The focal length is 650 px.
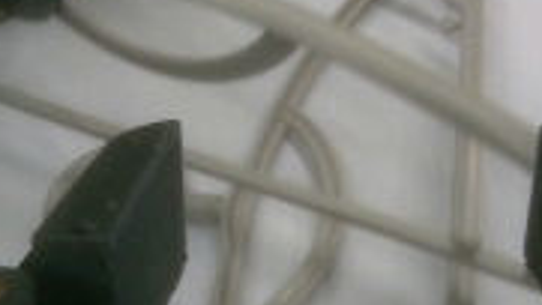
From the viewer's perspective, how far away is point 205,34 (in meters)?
0.35

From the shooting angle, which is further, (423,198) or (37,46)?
(37,46)

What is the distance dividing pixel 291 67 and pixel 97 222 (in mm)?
268

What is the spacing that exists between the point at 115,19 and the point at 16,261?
14.8 cm

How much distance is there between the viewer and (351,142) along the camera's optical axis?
11.92 inches

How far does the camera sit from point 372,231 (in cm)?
27.5

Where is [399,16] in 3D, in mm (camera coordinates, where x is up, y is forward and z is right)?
(74, 348, 70)

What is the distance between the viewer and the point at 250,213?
28.4 cm

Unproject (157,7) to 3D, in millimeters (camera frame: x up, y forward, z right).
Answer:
(83, 368, -64)

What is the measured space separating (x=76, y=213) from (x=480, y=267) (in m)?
0.22

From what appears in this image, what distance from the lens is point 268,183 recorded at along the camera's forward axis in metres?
0.29

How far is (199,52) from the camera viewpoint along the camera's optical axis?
1.127ft

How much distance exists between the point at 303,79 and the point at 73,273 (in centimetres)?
26.1

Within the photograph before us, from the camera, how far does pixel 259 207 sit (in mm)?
287

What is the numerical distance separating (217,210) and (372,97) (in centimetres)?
9.6

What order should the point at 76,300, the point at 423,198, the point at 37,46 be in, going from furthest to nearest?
the point at 37,46 → the point at 423,198 → the point at 76,300

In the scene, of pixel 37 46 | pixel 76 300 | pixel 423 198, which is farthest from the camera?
pixel 37 46

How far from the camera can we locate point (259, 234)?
0.28m

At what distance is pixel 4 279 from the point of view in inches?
2.76

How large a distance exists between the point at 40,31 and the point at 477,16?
238 mm

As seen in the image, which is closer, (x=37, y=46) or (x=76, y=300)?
(x=76, y=300)

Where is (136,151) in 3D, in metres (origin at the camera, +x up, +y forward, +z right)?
(0.000, 0.090, -0.018)
